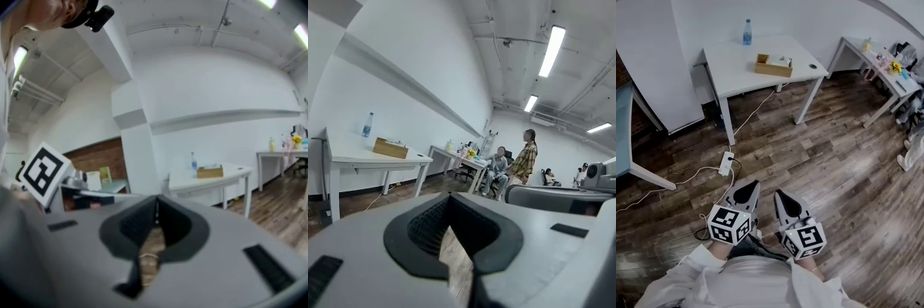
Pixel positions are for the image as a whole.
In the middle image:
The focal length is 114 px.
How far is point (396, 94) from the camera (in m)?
1.12
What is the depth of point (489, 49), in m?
1.99
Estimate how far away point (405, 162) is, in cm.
77.2
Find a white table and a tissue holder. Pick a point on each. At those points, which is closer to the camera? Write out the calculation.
White table: at (358, 158), depth ≈ 48.0 cm
Tissue holder: at (390, 147), depth ≈ 68.5 cm
Compare the depths: 48.0 < 68.5
Closer to the camera: white table
